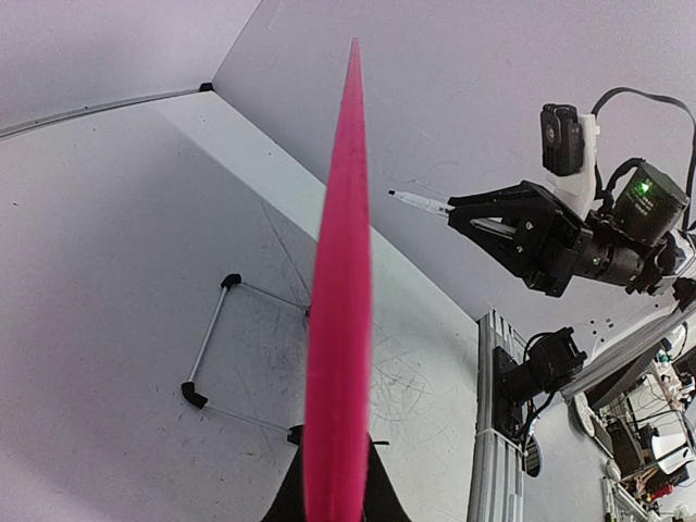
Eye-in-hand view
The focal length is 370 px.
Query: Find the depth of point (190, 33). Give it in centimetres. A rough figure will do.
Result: 51 cm.
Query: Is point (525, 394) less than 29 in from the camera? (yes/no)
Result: Yes.
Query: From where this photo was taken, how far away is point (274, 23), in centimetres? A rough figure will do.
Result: 60 cm.
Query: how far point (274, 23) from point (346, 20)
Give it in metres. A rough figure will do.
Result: 0.14 m.
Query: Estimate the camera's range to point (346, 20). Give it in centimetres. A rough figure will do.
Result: 56 cm.
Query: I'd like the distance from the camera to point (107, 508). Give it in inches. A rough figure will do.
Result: 7 in.
